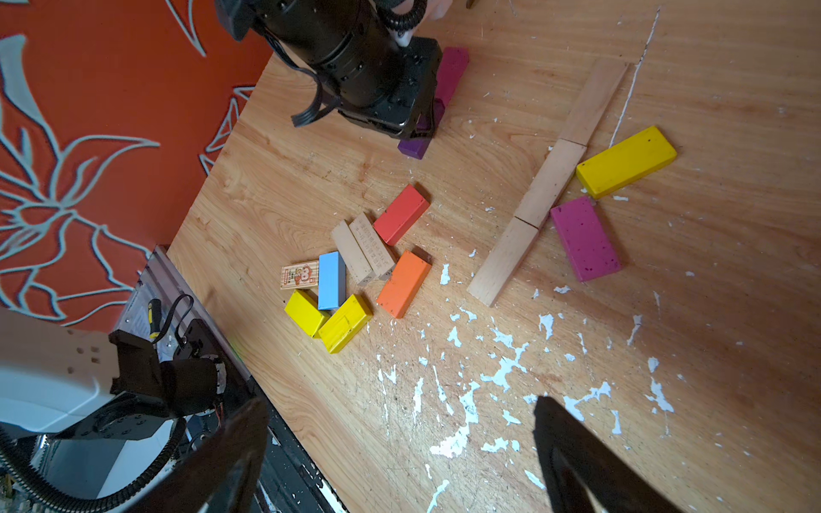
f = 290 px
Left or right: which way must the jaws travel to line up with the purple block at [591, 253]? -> Right
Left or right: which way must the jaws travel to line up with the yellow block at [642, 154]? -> Right
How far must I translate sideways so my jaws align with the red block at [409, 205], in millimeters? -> 5 millimeters to the right
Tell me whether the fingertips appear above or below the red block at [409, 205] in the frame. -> Below
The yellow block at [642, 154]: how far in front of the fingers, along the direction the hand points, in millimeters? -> 172 millimeters
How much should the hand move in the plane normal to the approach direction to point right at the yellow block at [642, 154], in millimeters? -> 188 millimeters to the right; 50 millimeters up
